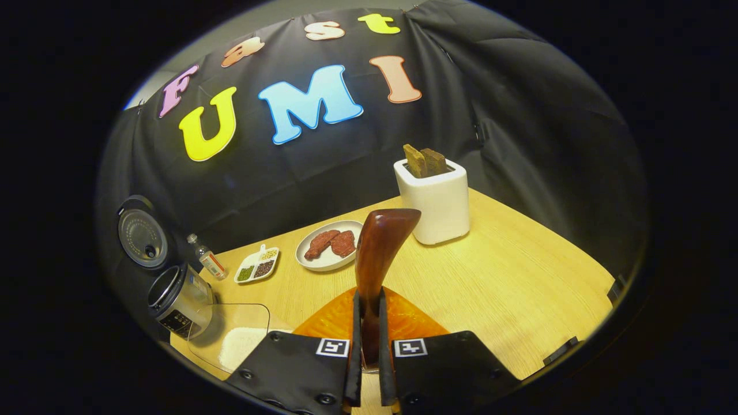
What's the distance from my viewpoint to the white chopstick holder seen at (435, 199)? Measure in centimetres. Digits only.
30.3

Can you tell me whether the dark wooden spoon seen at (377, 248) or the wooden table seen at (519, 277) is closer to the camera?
dark wooden spoon

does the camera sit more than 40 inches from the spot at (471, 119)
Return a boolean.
False

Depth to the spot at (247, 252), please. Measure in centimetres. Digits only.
58.6

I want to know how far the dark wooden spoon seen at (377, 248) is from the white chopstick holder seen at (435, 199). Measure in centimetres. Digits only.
23.4

